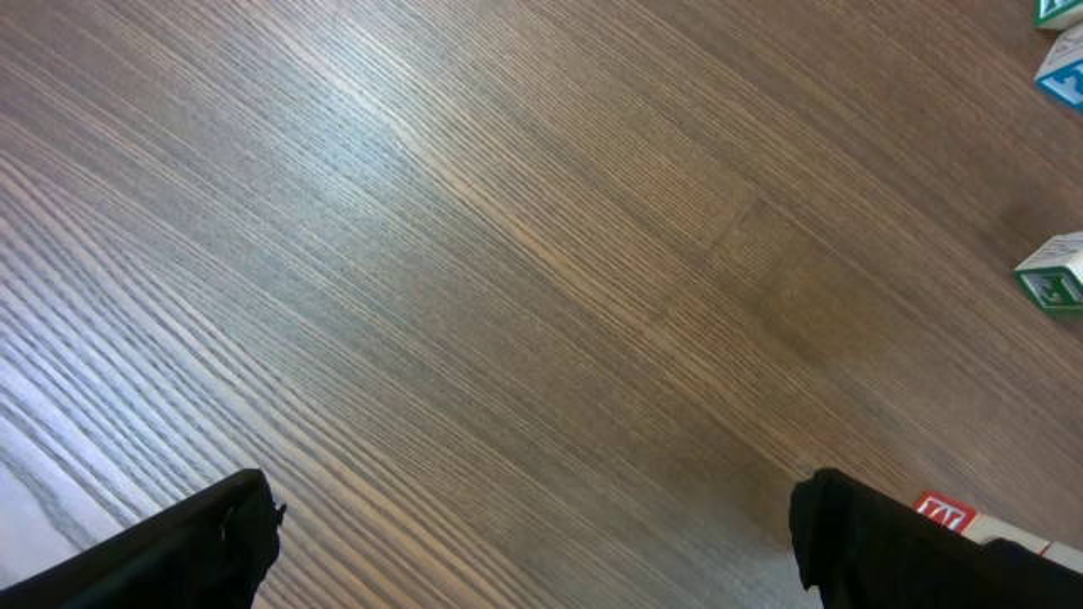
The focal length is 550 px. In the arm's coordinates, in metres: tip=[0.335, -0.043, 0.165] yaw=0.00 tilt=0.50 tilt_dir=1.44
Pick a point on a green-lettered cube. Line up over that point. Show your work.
Green-lettered cube: pixel (1051, 271)
Spot straight below the gripper: (516, 387)
Offset right in the picture ≈ 0.265 m
Offset up in the picture ≈ 0.061 m
Picture right, in the arm's axes = (cos(yaw), sin(yaw)) = (cos(0.00), sin(0.00)) = (1.000, 0.000)
Picture up, in the arm's axes = (-sin(yaw), cos(yaw)) = (0.000, 1.000)
Move = offset right × picture right + offset up × picture up = 0.265 × (1.000, 0.000) + 0.061 × (0.000, 1.000) = (0.265, 0.061) m
Goal = tip + move = (0.335, -0.043) + (0.265, 0.061) = (0.600, 0.018) m
Length of the move = √(0.265² + 0.061²) = 0.272 m
Lined up to begin with (within 0.02 m)? 0.272 ≥ 0.02, so no
